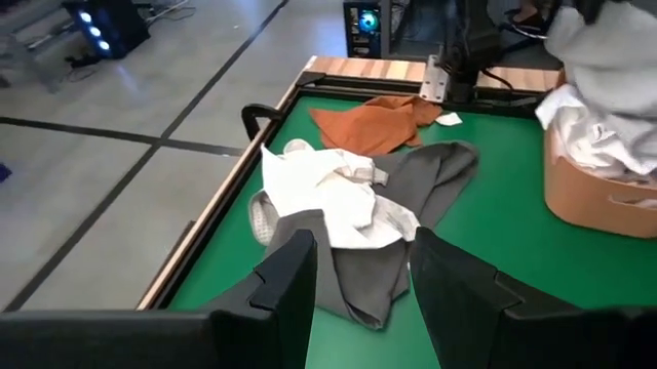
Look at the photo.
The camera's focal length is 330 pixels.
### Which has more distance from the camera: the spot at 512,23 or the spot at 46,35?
The spot at 46,35 is more distant.

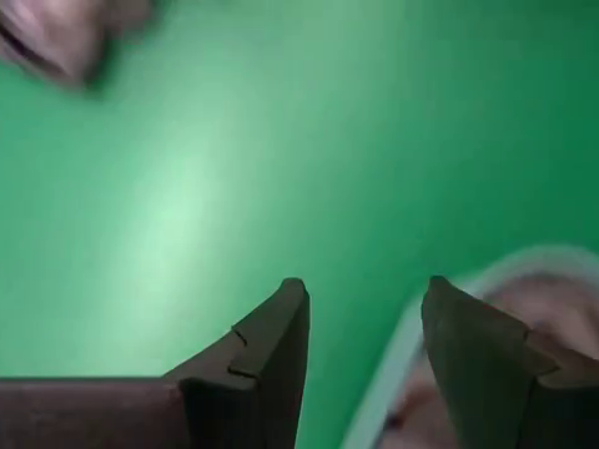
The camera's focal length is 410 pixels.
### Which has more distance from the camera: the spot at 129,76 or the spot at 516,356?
The spot at 129,76 is more distant.

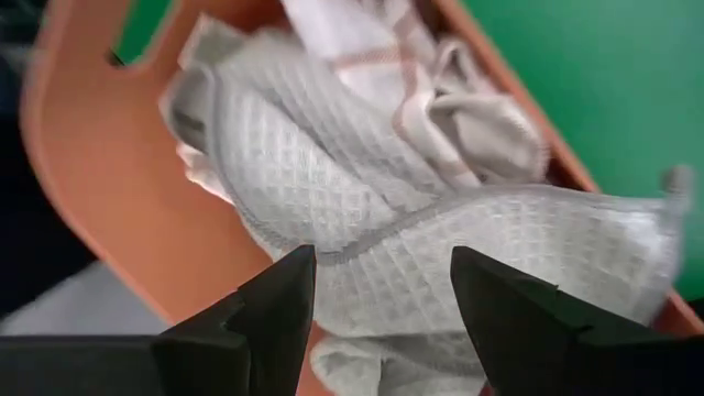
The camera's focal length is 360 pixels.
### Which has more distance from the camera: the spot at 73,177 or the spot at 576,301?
The spot at 73,177 is more distant.

